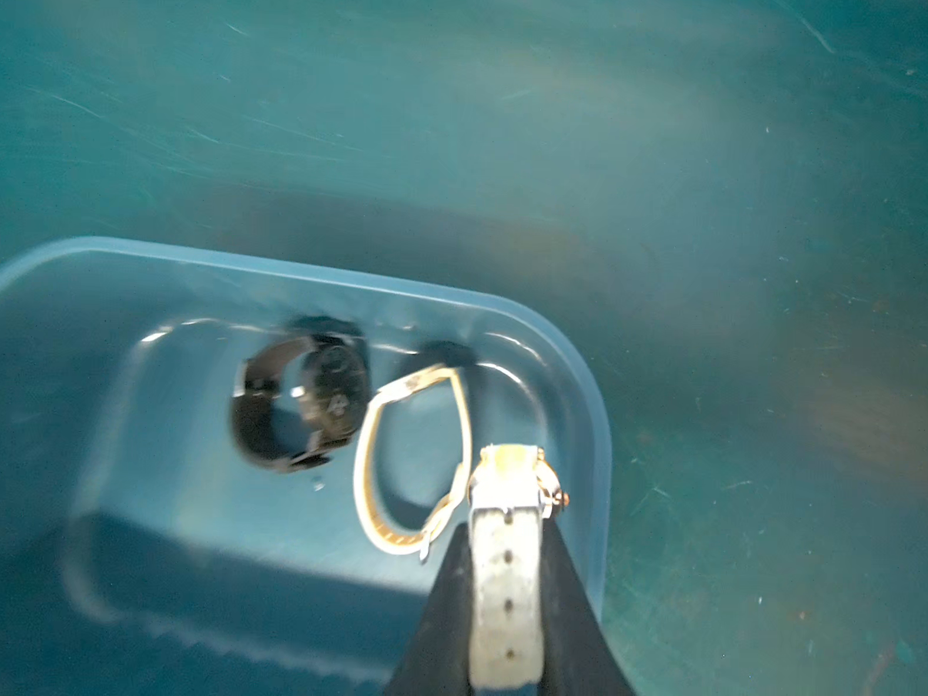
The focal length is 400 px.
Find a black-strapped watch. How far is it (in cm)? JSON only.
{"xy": [328, 388], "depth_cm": 16.6}
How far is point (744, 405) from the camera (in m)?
0.197
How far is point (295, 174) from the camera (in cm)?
22.6
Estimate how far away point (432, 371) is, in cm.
17.9
